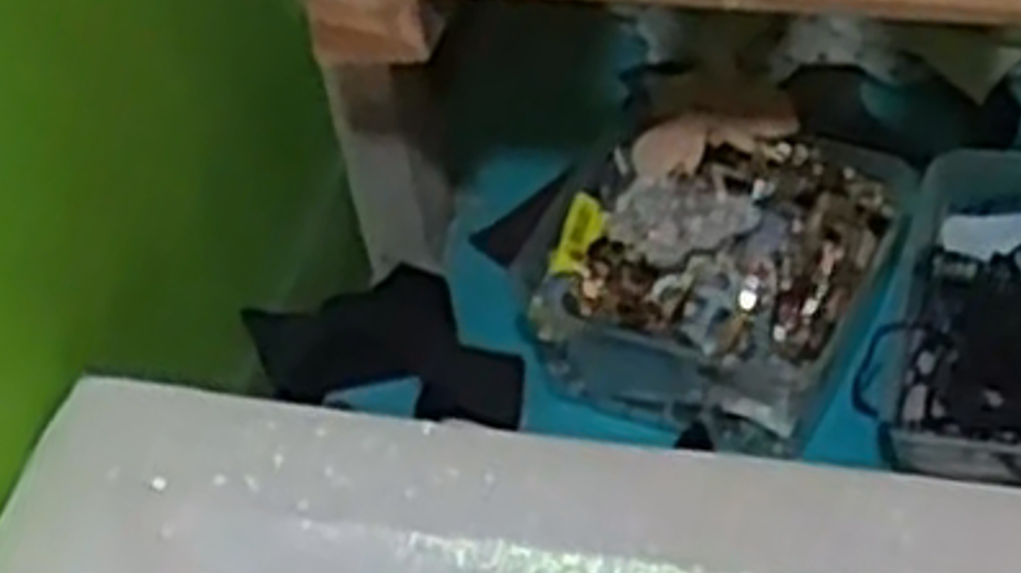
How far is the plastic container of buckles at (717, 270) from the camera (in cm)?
89.8
